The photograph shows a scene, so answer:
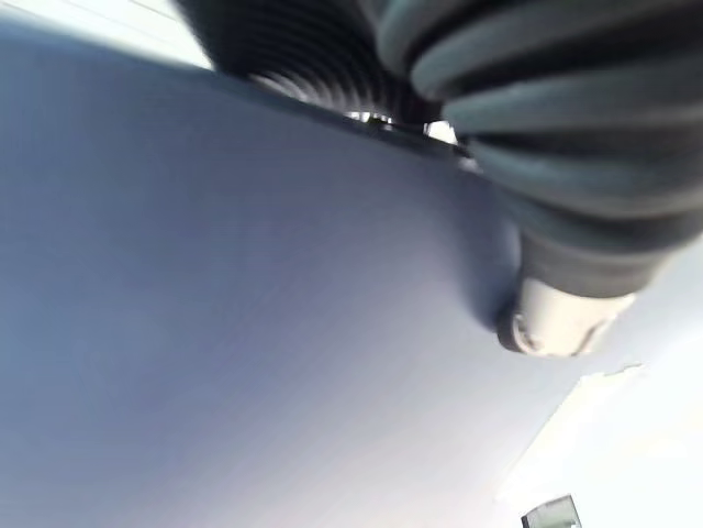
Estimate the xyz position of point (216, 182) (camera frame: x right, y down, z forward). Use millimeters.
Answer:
(-27, -19, 65)

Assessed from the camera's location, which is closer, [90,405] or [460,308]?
[90,405]

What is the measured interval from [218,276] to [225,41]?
0.045m

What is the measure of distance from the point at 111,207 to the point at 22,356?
34 millimetres

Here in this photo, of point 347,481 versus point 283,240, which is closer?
point 283,240

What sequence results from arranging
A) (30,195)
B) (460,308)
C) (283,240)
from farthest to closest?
(460,308) > (283,240) > (30,195)

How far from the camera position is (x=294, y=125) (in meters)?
0.066

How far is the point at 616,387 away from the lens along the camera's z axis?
172 millimetres

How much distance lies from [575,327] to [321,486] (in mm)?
89

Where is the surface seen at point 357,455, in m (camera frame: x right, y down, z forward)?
(-0.001, 0.056, 0.113)

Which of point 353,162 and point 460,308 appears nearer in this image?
point 353,162

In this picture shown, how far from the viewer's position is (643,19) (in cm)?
3.6

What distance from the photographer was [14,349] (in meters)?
0.063

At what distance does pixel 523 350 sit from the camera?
0.097 meters

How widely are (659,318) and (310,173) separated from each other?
0.574ft

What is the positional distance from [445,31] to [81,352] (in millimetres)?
85

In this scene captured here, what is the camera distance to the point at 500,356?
4.75 inches

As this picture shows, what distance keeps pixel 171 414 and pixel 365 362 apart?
0.162 feet

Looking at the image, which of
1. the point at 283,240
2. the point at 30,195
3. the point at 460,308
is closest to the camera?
the point at 30,195

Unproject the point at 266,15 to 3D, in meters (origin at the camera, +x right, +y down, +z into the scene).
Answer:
(-0.017, -0.050, 0.064)

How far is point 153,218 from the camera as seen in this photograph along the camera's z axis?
2.51 inches

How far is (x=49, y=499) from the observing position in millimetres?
77

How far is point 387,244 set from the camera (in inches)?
3.33
